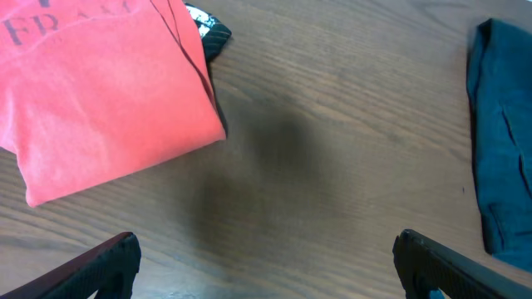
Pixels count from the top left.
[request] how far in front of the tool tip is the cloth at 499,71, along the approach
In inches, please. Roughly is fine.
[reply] About 12 inches.
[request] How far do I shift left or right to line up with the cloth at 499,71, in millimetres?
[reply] Right by 316 millimetres.
